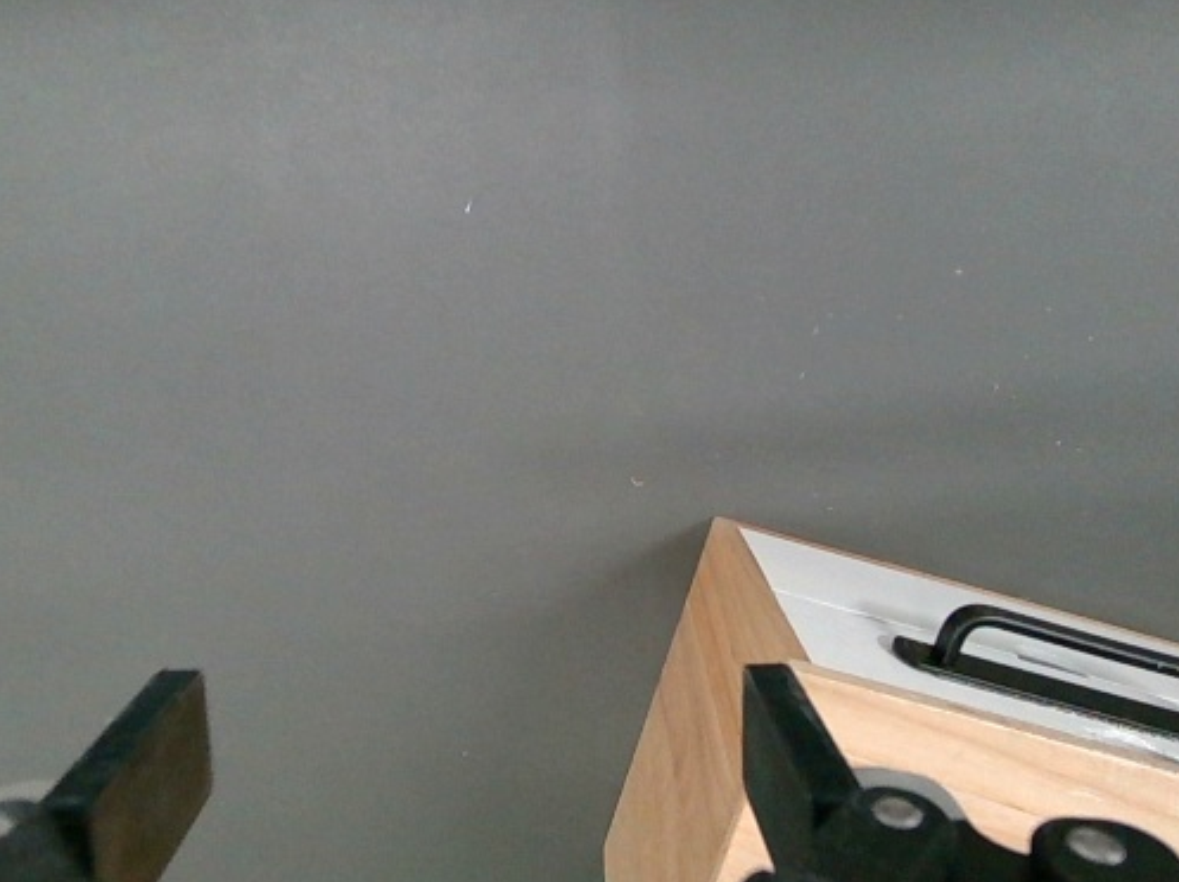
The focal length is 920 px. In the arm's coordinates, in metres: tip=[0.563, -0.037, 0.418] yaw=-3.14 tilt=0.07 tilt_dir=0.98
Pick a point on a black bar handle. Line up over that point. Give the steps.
Black bar handle: pixel (942, 655)
Spot straight below the gripper: (545, 380)
Gap right in the image ≈ 0.193 m
Gap up in the image ≈ -0.112 m
Image right, in the arm's axes = (cos(yaw), sin(yaw)) = (cos(-3.14), sin(-3.14)) = (-1.000, -0.002)
Image up, in the arm's axes = (-sin(yaw), cos(yaw)) = (0.002, -1.000)
Move = gap right × image right + gap up × image up = 0.193 × (-1.000, -0.002) + (-0.112) × (0.002, -1.000) = (-0.193, 0.112) m
Goal = tip + move = (0.563, -0.037) + (-0.193, 0.112) = (0.370, 0.075) m
Distance to move = √((-0.193)² + 0.112²) = 0.223 m
Already lined up (within 0.02 m)? 0.223 ≥ 0.02, so no
